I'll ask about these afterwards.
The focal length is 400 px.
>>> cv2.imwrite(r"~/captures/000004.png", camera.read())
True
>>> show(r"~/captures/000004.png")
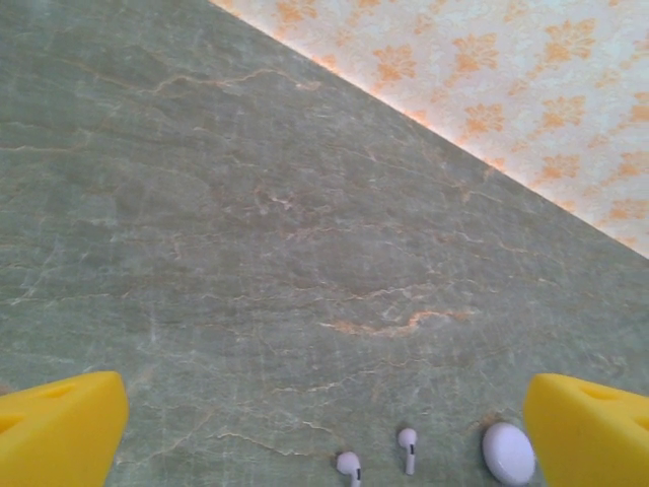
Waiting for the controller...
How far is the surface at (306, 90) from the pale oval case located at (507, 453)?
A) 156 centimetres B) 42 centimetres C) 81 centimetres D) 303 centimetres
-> B) 42 centimetres
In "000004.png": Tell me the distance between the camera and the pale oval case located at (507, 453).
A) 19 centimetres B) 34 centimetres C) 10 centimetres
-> B) 34 centimetres
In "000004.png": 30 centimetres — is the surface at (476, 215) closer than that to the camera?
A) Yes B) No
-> B) No
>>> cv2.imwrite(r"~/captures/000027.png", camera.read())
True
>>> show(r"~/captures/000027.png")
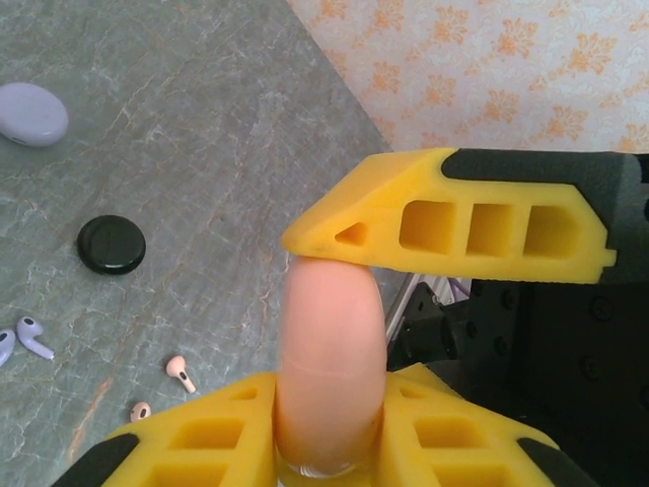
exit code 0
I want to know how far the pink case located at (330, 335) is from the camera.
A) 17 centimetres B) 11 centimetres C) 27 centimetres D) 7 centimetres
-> D) 7 centimetres
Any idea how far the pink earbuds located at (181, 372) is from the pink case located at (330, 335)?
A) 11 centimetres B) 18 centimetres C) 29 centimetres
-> C) 29 centimetres
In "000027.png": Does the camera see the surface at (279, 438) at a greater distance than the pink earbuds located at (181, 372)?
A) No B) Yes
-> A) No
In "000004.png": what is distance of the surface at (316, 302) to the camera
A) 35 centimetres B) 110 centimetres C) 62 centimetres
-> A) 35 centimetres
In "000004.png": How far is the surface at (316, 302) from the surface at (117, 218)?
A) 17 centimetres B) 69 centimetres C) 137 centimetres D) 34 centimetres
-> A) 17 centimetres
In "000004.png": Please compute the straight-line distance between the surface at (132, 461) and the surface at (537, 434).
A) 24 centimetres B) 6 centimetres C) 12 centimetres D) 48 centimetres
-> A) 24 centimetres
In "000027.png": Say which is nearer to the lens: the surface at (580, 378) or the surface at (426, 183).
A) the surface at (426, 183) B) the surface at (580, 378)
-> A) the surface at (426, 183)
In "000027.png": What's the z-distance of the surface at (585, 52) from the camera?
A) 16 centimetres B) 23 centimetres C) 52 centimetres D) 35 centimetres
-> C) 52 centimetres
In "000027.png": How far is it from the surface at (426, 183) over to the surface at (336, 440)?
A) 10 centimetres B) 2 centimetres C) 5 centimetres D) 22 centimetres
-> C) 5 centimetres
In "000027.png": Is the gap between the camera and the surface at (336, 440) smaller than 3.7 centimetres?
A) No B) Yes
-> A) No
